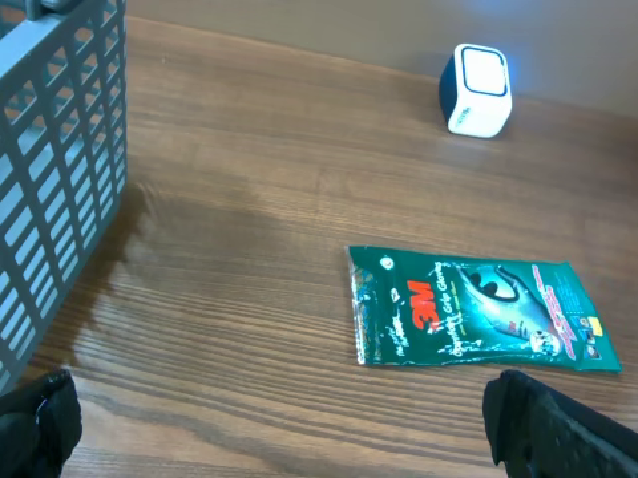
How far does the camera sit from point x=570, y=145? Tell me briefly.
Around 29.2 inches.
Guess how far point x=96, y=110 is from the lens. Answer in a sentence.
It's roughly 12.7 inches from the lens.
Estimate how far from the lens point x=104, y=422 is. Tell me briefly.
Estimated at 13.6 inches.
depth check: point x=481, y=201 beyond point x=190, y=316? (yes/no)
Yes.
